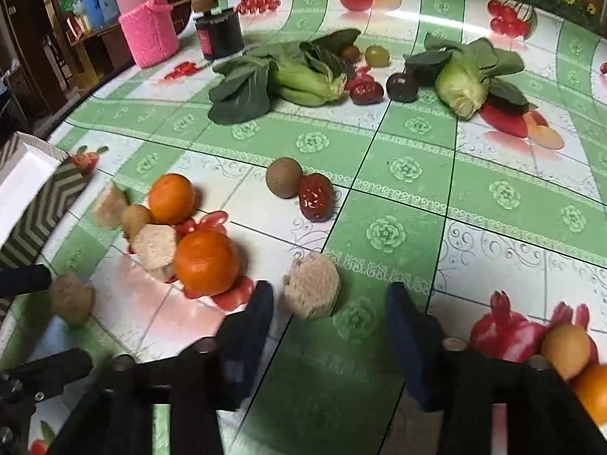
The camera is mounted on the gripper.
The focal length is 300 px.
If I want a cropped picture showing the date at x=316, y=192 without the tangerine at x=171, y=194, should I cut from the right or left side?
left
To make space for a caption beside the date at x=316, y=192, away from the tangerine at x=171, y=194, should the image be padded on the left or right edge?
right
